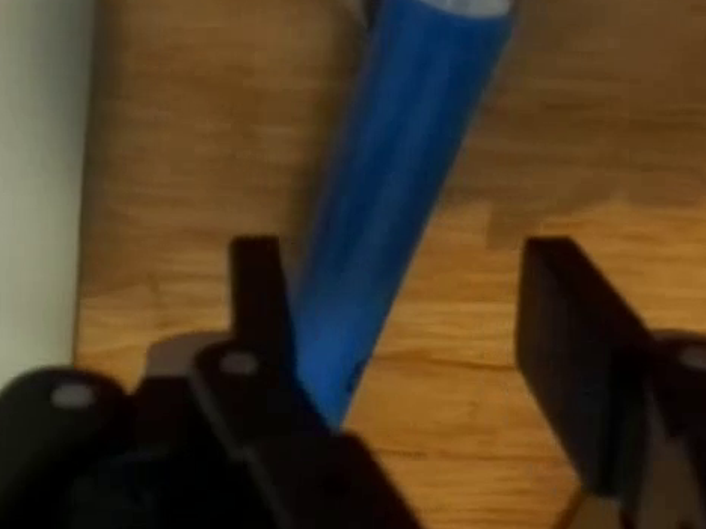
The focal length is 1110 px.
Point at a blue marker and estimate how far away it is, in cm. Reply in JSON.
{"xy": [445, 20], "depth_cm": 15.0}
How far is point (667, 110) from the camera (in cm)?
17.9
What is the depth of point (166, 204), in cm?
18.8
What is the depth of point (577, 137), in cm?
18.2
